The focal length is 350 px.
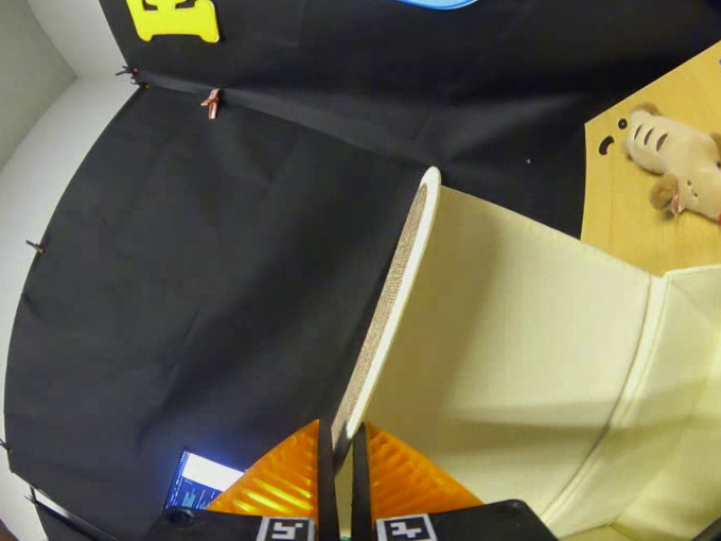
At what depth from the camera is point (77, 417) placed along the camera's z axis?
0.703m

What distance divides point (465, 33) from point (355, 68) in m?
0.329

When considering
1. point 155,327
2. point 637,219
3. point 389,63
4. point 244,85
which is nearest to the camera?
point 637,219

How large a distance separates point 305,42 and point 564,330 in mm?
917

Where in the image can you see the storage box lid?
(389, 312)

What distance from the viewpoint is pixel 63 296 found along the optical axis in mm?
791

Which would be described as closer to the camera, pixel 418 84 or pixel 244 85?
pixel 418 84

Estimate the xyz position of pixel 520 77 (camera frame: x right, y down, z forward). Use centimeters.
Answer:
(36.1, -49.8, 60.7)

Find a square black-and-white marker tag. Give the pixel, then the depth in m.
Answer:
(285, 531), 0.058 m

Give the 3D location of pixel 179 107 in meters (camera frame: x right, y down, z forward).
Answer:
(-0.634, -0.677, 0.994)

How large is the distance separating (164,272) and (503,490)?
3.119ft

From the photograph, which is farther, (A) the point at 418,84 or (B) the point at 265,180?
(B) the point at 265,180

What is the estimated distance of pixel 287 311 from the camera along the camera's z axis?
872mm

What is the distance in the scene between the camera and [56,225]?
0.845 metres

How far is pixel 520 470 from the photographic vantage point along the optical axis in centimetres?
16.8

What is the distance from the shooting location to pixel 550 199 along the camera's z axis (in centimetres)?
89.1

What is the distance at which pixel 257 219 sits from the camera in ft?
3.030

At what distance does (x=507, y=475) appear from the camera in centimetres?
16.7

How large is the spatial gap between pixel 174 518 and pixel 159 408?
0.937 meters
